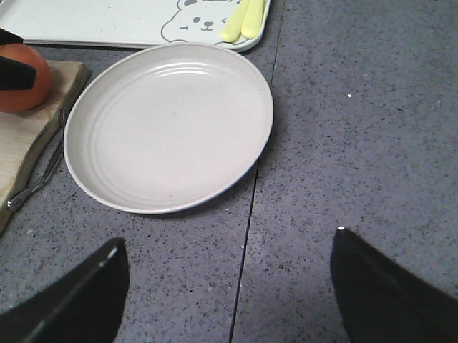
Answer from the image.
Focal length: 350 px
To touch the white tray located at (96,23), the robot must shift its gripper 16.8 cm left, 8.1 cm up and 39.2 cm forward.
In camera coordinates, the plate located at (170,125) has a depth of 34.7 cm.
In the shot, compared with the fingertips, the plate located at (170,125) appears higher.
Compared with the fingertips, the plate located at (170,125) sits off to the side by 5.7 cm left.
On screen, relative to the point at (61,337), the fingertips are higher.
